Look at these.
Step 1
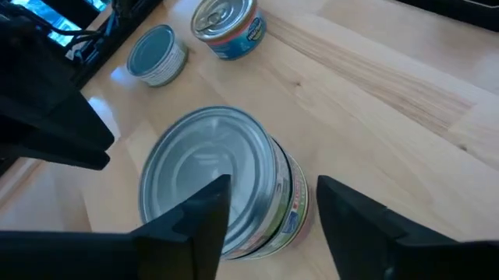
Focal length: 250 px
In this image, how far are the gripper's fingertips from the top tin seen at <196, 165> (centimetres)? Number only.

4.3

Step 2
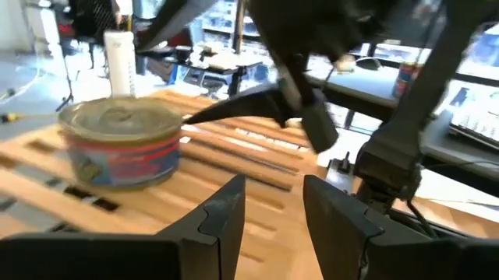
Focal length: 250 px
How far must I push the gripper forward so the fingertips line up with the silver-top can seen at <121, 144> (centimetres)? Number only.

5.6

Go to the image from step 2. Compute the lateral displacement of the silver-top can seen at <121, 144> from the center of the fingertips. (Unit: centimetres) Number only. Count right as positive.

-9.5

